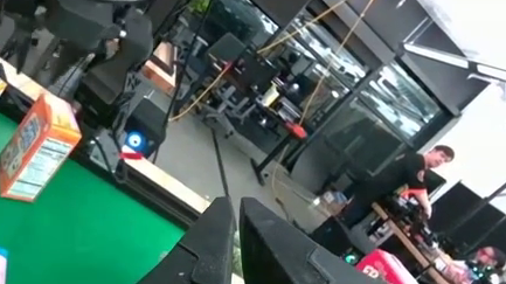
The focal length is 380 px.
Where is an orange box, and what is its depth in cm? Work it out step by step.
Pixel: (47, 137)
Edge pixels: (4, 196), (68, 104)
Size in the image = √((68 − 4)² + (196 − 104)²) = 112 px
Actual size ≈ 14.0 cm
Distance from the camera = focal length × actual size / size in the image = 380 × 14.0 / 112 = 47.5 cm
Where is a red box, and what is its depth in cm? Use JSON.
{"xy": [379, 265], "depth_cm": 36.6}
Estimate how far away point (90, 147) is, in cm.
66.0
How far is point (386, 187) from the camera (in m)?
3.455
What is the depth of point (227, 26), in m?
3.898
